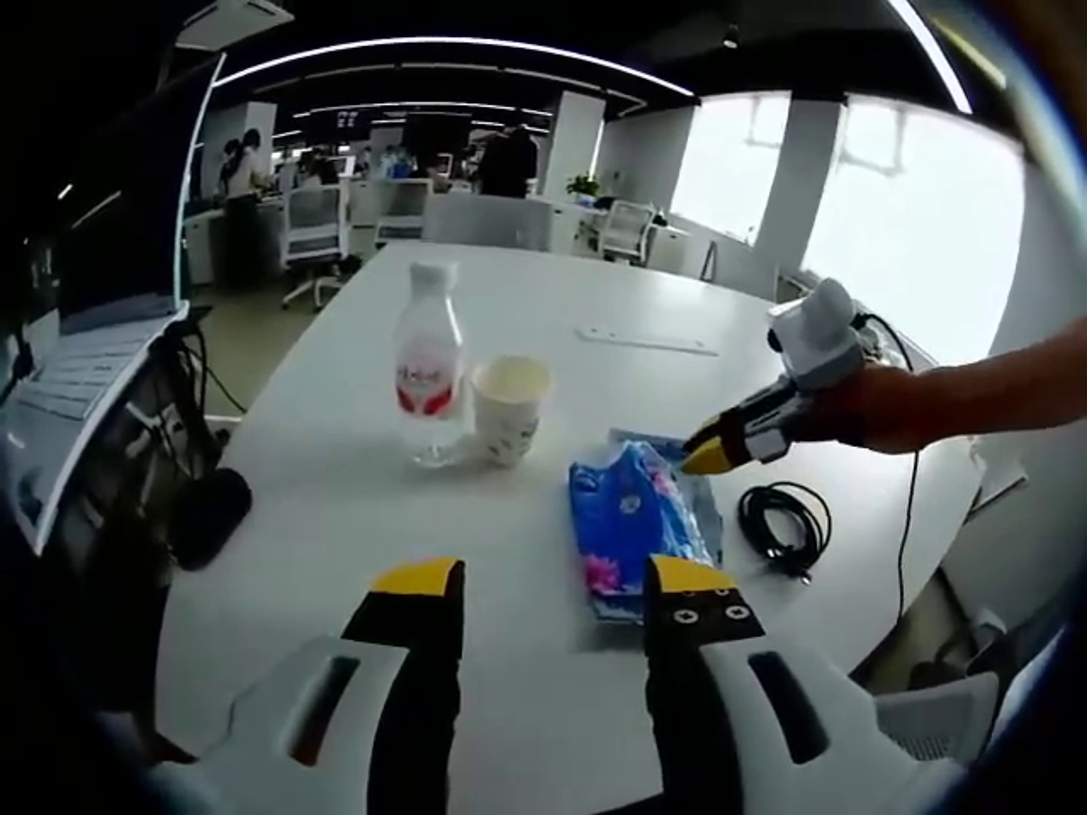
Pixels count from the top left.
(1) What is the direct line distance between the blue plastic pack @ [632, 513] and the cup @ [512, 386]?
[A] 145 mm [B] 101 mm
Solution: [A] 145 mm
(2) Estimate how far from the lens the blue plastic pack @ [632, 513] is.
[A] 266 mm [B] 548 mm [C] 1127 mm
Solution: [A] 266 mm
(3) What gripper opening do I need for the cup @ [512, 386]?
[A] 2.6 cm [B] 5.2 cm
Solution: [B] 5.2 cm
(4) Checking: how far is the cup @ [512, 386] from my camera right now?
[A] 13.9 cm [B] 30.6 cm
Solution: [B] 30.6 cm
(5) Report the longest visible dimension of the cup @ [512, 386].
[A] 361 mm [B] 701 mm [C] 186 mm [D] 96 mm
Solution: [D] 96 mm
